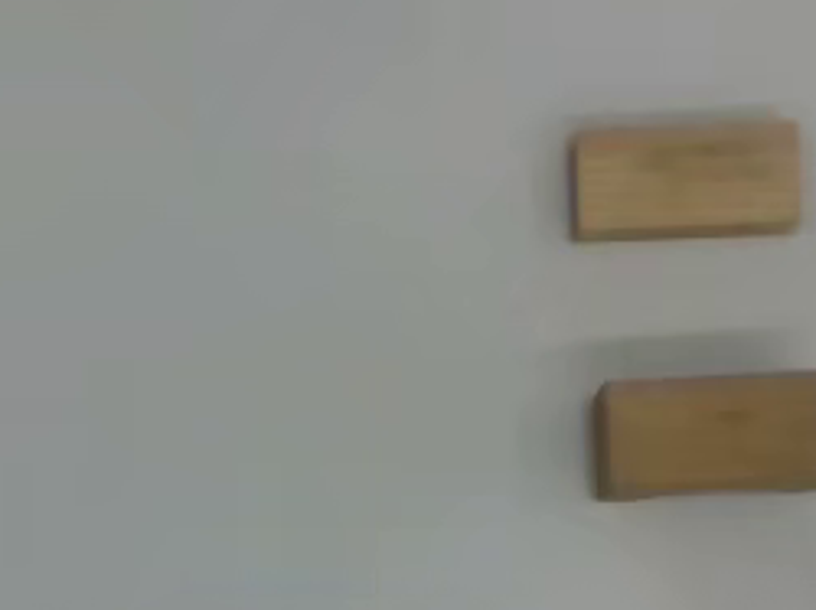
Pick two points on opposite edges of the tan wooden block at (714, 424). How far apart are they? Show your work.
Actual size: about 3.1 cm
Edge pixels: (712, 379), (718, 490)
Size in pixels = sqrt((718 - 712)^2 + (490 - 379)^2) = 111 px
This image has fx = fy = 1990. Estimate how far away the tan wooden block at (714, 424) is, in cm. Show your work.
Depth = focal length * actual size / size in pixels = 1990 * 3.1 / 111 = 55.6 cm
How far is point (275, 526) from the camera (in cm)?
58.2
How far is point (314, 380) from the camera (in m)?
0.588
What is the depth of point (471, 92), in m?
0.596
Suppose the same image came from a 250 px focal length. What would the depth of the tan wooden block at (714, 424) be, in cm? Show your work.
Depth = focal length * actual size / size in pixels = 250 * 3.1 / 111 = 7.0 cm
